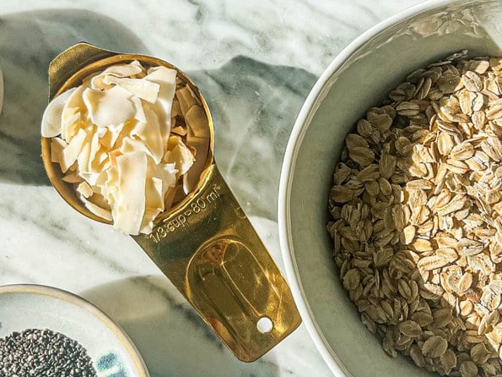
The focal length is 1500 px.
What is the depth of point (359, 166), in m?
0.516
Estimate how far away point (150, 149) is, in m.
0.494
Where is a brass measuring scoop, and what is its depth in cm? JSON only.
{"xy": [195, 232], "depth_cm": 53.2}
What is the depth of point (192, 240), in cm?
53.2
